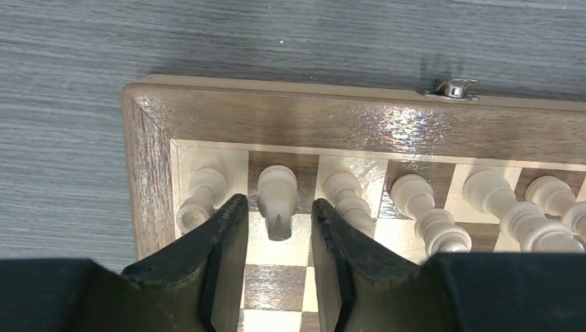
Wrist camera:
Of the spot at pixel (205,274) and the spot at pixel (95,201), the one farther from the camera is the spot at pixel (95,201).
The z-distance from the camera to the spot at pixel (38,106) is 6.6 inches.
Measured from the camera, the spot at pixel (172,21) is 6.1 inches away.
The scene depth at the spot at pixel (259,271) is 7.0 inches.
From the viewpoint of this photo, the spot at pixel (245,215) is 5.6 inches away.
The spot at pixel (438,68) sits 6.6 inches from the camera.
